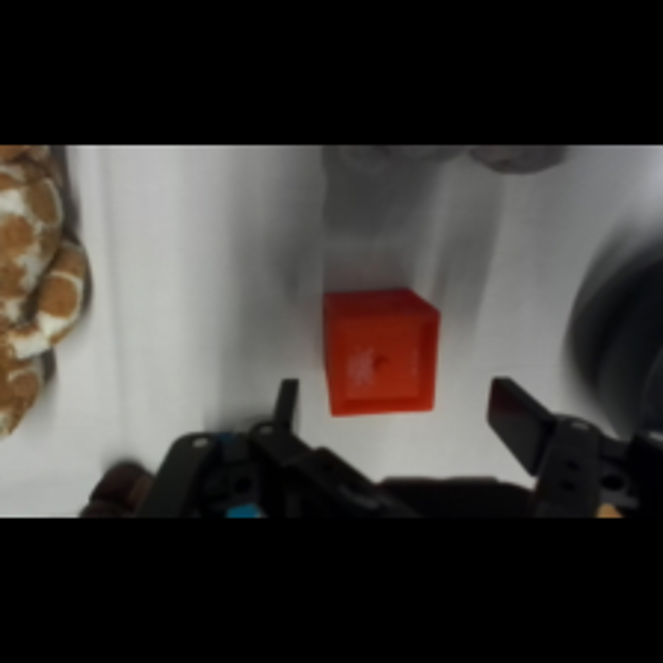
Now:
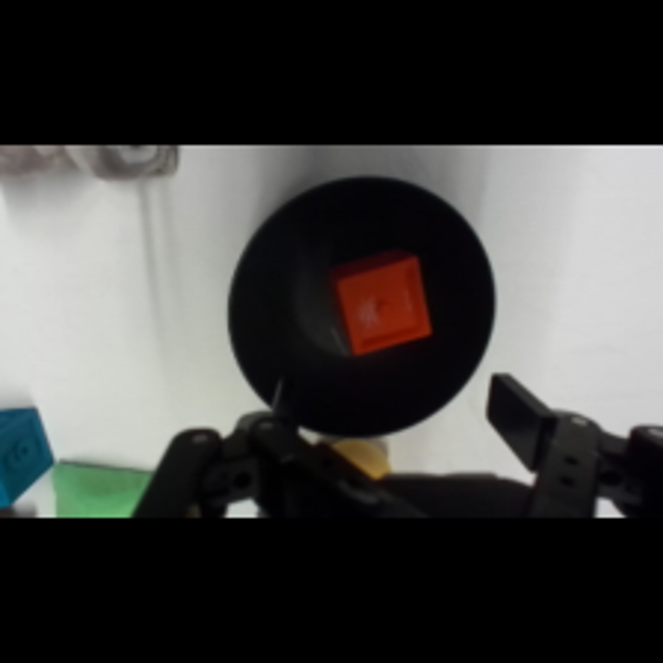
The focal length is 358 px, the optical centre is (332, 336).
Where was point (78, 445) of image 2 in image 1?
hidden
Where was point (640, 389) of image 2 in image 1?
out of view
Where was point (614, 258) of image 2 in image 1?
out of view
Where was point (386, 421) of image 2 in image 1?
out of view
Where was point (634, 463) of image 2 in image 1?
on the gripper
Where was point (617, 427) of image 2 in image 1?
out of view
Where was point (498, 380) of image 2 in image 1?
on the gripper
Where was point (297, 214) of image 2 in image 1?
out of view
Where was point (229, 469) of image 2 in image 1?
on the gripper
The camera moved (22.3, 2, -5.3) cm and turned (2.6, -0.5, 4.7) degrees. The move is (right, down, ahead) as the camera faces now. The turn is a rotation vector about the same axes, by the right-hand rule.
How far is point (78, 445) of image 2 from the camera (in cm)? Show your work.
In image 1: hidden, so can't triangulate
Depth by eye ≈ 31.2 cm
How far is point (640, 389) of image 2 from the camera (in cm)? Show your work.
In image 1: out of view, so can't triangulate
Depth by eye ≈ 33.4 cm
